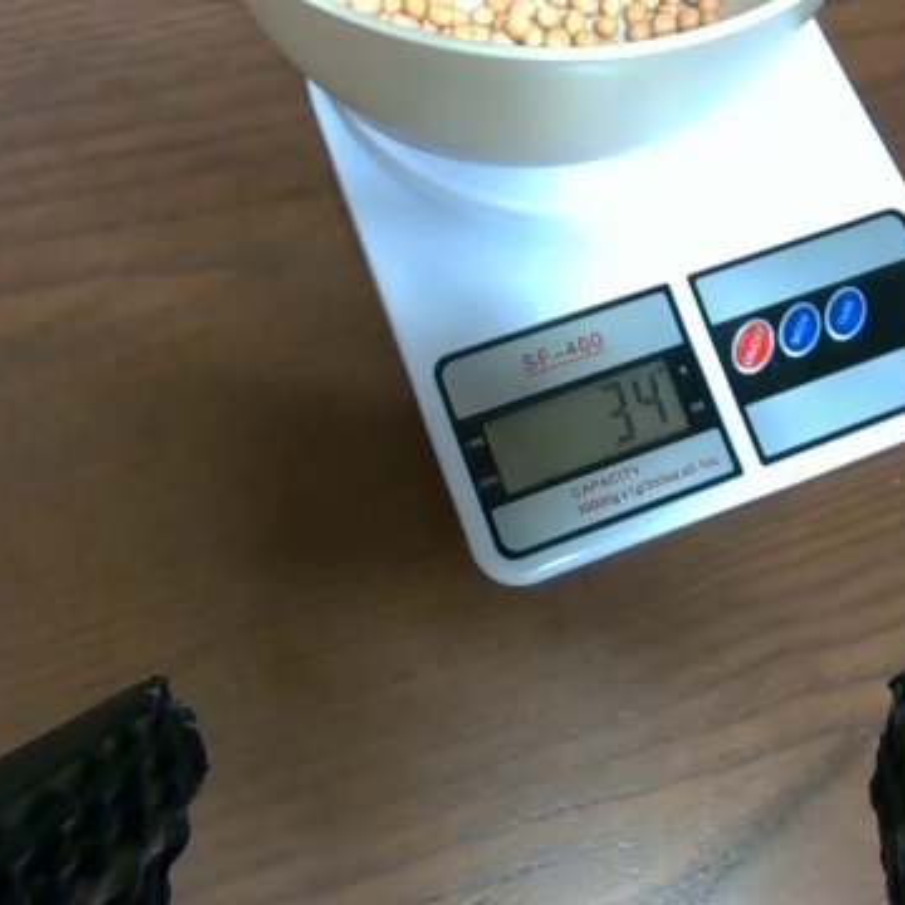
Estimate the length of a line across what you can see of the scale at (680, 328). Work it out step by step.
True span ≈ 15.1 cm
Opposite edges: (398, 344), (893, 161)
Span in the image = √((893 − 398)² + (344 − 161)²) = 528 px
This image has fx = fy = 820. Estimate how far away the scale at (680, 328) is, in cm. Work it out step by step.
Depth = focal length × true span ÷ span in the image = 820 × 15.1 ÷ 528 = 23.5 cm
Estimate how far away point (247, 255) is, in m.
0.240
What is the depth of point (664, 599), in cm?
22.2
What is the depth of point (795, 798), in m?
0.211
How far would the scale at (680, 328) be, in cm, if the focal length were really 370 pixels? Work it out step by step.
Depth = focal length × true span ÷ span in the image = 370 × 15.1 ÷ 528 = 10.6 cm
